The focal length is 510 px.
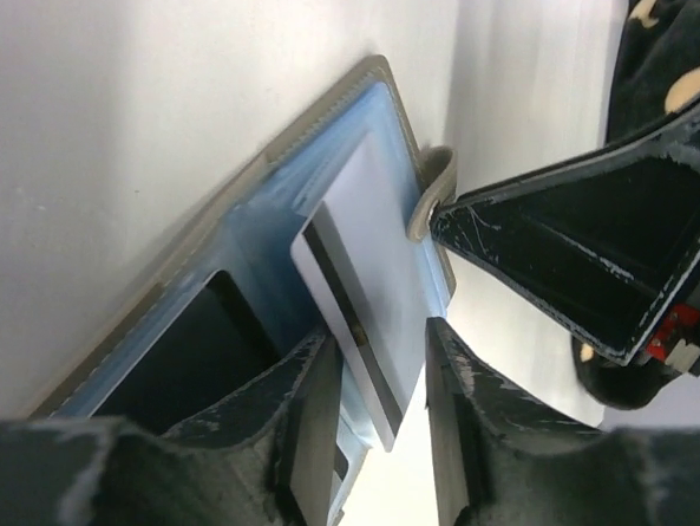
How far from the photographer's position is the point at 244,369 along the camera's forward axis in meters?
0.123

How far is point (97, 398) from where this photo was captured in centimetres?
9.6

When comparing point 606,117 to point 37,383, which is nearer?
point 37,383

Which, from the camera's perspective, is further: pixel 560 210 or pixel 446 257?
pixel 446 257

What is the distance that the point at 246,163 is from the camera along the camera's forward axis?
0.404ft

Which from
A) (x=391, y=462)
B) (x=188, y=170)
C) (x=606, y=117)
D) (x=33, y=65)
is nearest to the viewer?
(x=33, y=65)

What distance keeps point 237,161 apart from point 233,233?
1.8 cm

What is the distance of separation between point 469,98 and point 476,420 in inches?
6.67

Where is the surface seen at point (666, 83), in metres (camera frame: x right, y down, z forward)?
(0.253, -0.144, 0.388)

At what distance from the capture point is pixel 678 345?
143 mm

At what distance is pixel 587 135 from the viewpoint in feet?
1.230

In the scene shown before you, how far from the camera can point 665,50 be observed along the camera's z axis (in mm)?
401

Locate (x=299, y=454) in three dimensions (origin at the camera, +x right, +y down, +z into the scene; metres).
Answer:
(-0.007, 0.027, 0.074)

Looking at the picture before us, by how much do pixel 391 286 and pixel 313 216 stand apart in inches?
1.71

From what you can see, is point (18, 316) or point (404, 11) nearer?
point (18, 316)

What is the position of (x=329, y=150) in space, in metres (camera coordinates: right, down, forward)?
(-0.005, -0.029, 0.134)

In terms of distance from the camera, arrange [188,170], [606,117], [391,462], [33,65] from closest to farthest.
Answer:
1. [33,65]
2. [188,170]
3. [391,462]
4. [606,117]

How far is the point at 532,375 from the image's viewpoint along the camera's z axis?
1.077ft

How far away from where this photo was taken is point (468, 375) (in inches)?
3.78

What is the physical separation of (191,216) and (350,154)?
0.149 ft

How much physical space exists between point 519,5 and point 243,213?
20.4 centimetres

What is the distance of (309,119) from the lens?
137 millimetres

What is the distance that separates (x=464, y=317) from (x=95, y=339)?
0.167 m
